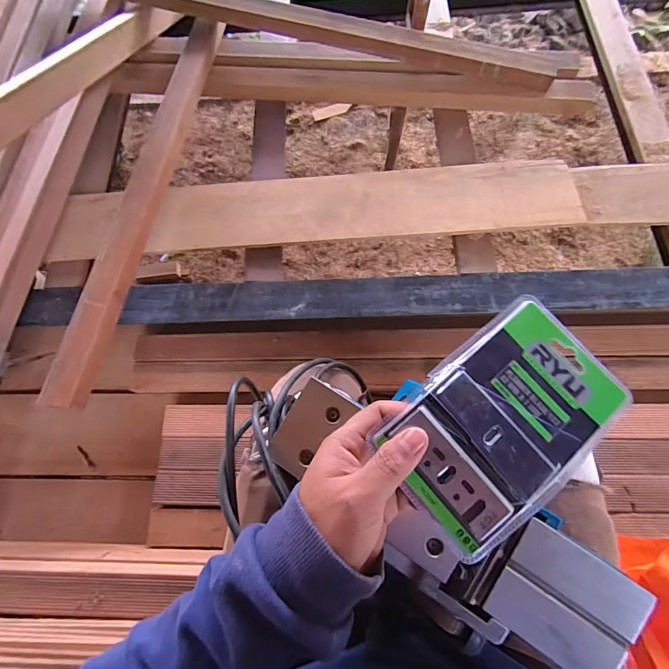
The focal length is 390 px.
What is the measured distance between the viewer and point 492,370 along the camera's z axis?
25.6cm

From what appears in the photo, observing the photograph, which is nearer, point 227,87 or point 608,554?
point 608,554

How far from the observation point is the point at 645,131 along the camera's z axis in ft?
3.338

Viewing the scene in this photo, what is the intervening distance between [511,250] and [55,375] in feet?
6.402

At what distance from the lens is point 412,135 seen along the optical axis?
2.330 meters

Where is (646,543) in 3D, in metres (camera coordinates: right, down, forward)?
(0.390, 0.262, 0.482)

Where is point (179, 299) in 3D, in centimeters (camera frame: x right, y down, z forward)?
(-36.4, -8.2, 90.6)

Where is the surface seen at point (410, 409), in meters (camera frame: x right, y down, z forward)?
(0.050, 0.050, 0.254)

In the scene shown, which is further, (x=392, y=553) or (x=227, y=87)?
(x=227, y=87)

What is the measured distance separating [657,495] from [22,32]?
2073 mm

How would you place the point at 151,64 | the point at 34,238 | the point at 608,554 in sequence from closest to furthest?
the point at 608,554 < the point at 34,238 < the point at 151,64

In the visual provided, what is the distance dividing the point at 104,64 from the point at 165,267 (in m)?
1.003

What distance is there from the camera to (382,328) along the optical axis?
923 mm

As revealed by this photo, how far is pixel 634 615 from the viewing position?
0.854 feet

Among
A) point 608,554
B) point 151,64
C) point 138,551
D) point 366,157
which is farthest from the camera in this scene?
point 366,157

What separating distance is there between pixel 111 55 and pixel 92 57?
68 mm

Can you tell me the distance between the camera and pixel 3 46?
3.828 ft

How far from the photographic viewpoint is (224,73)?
1.158 metres

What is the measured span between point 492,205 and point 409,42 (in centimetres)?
54.4

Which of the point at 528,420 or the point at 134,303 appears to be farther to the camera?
the point at 134,303

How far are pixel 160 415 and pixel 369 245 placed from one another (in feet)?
4.540

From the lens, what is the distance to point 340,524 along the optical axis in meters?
0.219

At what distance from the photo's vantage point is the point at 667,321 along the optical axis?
964mm
